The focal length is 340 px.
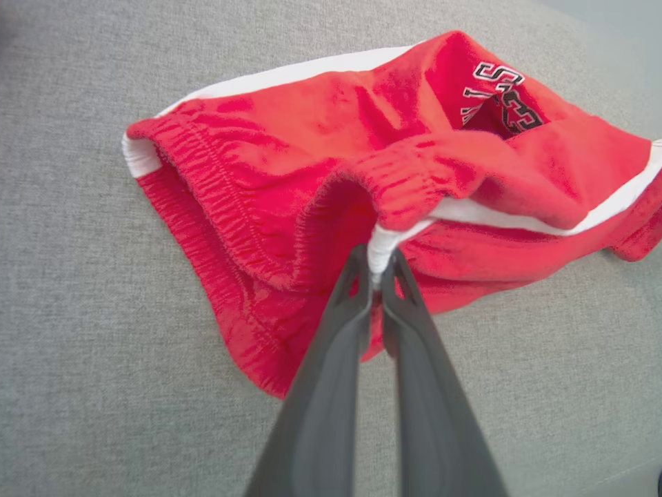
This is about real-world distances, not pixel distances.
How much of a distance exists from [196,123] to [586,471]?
12.74 inches

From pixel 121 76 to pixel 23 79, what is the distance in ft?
0.138

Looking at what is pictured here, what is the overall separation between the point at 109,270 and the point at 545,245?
19.8 cm

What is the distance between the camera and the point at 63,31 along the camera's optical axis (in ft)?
0.575

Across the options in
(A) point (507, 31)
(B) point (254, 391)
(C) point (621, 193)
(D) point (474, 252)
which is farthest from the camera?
(A) point (507, 31)

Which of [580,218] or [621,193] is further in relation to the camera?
[621,193]

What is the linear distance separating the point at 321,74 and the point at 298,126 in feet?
0.131

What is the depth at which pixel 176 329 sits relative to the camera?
0.157m

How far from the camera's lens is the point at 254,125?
17.2 centimetres

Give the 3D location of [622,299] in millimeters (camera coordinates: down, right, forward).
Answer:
(40, 225, 235)

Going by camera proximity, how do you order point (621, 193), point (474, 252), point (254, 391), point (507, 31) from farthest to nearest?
1. point (507, 31)
2. point (621, 193)
3. point (254, 391)
4. point (474, 252)

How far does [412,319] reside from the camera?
7.8 cm

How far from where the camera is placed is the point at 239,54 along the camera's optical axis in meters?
0.199

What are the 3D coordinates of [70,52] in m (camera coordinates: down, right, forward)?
(-0.099, -0.132, 0.173)

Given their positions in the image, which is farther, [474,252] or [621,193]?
[621,193]

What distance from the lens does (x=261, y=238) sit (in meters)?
0.160

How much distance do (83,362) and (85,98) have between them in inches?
4.86

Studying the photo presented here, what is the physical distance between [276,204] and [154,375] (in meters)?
0.091

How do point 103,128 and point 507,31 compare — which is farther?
point 507,31

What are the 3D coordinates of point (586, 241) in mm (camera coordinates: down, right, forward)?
(-3, 140, 169)

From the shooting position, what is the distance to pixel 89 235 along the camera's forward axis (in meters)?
0.155

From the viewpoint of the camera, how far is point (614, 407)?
0.219 m

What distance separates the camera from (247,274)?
163mm
